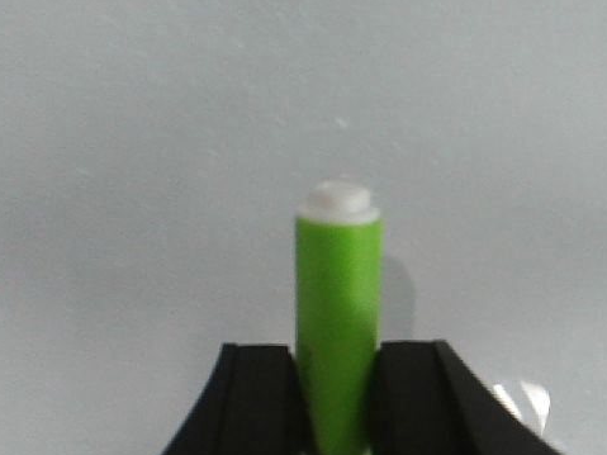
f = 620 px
Straight-line distance, the surface at column 559, row 246 to the surface at column 497, row 394? -> Around 35 mm, point to point.
closest to cam between the surface at column 606, row 346 and the surface at column 342, row 232? -> Closer: the surface at column 342, row 232
How far does the surface at column 427, row 407 lie from the point of view of this shot? -> The surface at column 427, row 407 sits about 93 mm away.
Is the surface at column 539, row 307 less than 200 mm from the camera? -> Yep
Depth estimate for the surface at column 497, row 394, please. -> 138 mm, roughly.
depth of the surface at column 559, row 246 -> Roughly 132 mm from the viewpoint.
What's the z-distance of the surface at column 531, row 364 from the camera? -> Approximately 136 mm.
